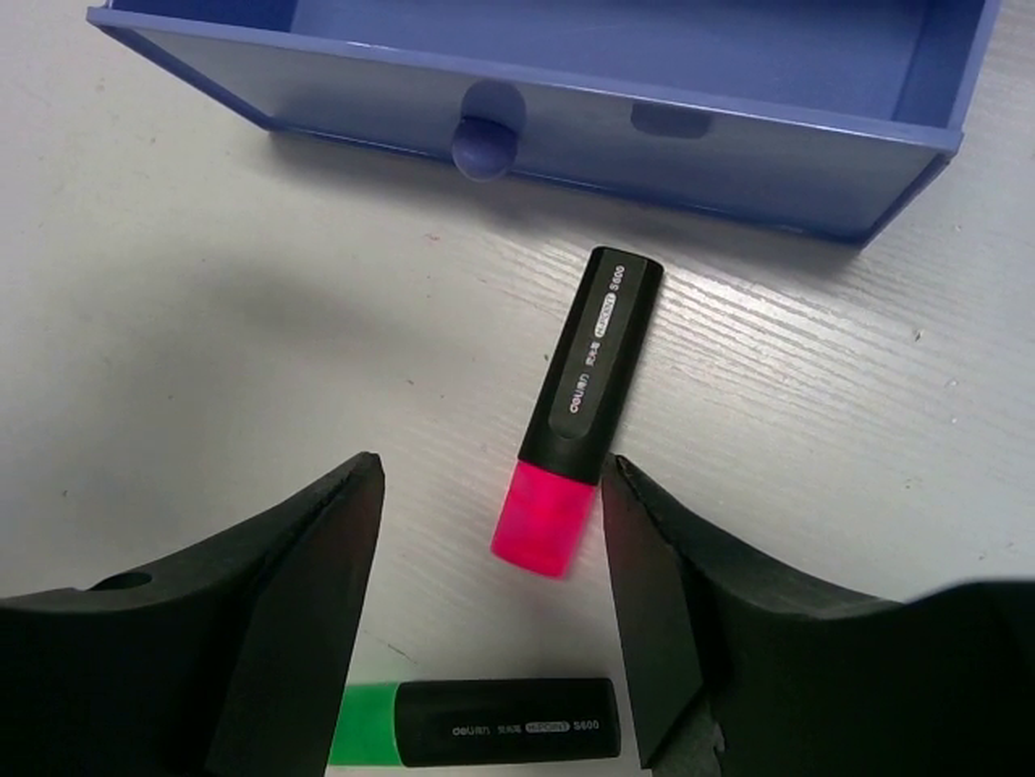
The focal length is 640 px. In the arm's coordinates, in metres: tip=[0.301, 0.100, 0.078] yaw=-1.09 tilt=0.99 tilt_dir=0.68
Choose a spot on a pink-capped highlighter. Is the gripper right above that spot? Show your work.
Pink-capped highlighter: pixel (576, 413)
Spot straight below the gripper: (545, 462)
Gap right in the image: about 0.009 m
Gap up in the image: about 0.015 m
Image right, in the arm's axes = (cos(yaw), sin(yaw)) = (cos(-1.09), sin(-1.09)) = (0.462, -0.887)
Image up, in the arm's axes = (-sin(yaw), cos(yaw)) = (0.887, 0.462)
Move = gap right * image right + gap up * image up = 0.009 * (0.462, -0.887) + 0.015 * (0.887, 0.462) = (0.017, -0.001) m
Goal = tip + move = (0.301, 0.100) + (0.017, -0.001) = (0.318, 0.099) m
Length of the move = sqrt(0.017^2 + (-0.001)^2) = 0.017 m
Lined up (within 0.02 m)? 0.017 < 0.02, so yes
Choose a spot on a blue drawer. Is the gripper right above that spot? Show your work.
Blue drawer: pixel (788, 114)
Spot straight below the gripper: (545, 462)
Gap right in the image: about 0.065 m
Gap up in the image: about 0.071 m
Image right, in the arm's axes = (cos(yaw), sin(yaw)) = (cos(-1.09), sin(-1.09)) = (0.462, -0.887)
Image up, in the arm's axes = (-sin(yaw), cos(yaw)) = (0.887, 0.462)
Move = gap right * image right + gap up * image up = 0.065 * (0.462, -0.887) + 0.071 * (0.887, 0.462) = (0.093, -0.025) m
Goal = tip + move = (0.301, 0.100) + (0.093, -0.025) = (0.394, 0.075) m
Length of the move = sqrt(0.093^2 + (-0.025)^2) = 0.096 m
Lined up (within 0.02 m)? 0.096 >= 0.02, so no
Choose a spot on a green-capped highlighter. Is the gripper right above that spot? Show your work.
Green-capped highlighter: pixel (464, 721)
Spot straight below the gripper: (545, 462)
Gap right in the image: about -0.028 m
Gap up in the image: about -0.084 m
Image right, in the arm's axes = (cos(yaw), sin(yaw)) = (cos(-1.09), sin(-1.09)) = (0.462, -0.887)
Image up, in the arm's axes = (-sin(yaw), cos(yaw)) = (0.887, 0.462)
Move = gap right * image right + gap up * image up = -0.028 * (0.462, -0.887) + (-0.084) * (0.887, 0.462) = (-0.087, -0.014) m
Goal = tip + move = (0.301, 0.100) + (-0.087, -0.014) = (0.214, 0.086) m
Length of the move = sqrt((-0.087)^2 + (-0.014)^2) = 0.088 m
Lined up (within 0.02 m)? 0.088 >= 0.02, so no
